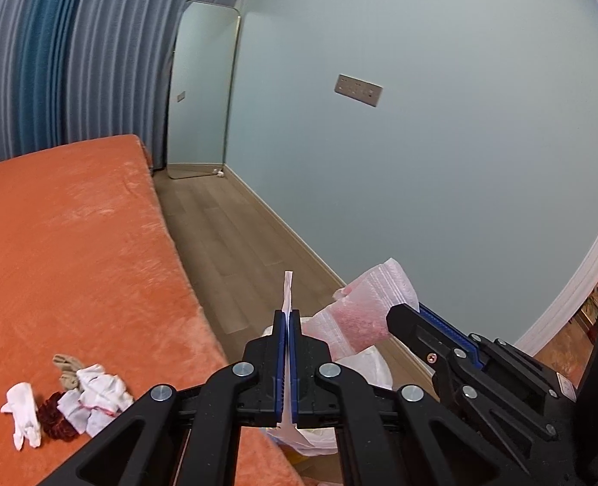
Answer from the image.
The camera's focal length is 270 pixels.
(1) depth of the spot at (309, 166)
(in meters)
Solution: 1.341 m.
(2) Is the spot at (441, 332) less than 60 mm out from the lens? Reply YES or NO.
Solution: NO
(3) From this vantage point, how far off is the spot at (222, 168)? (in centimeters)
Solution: I'd say 212.3 cm.
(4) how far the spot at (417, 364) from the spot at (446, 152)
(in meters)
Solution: Somewhere around 0.868 m.
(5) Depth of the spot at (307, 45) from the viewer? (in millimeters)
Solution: Looks like 1138 mm.
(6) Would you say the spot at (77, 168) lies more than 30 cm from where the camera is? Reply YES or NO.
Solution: YES
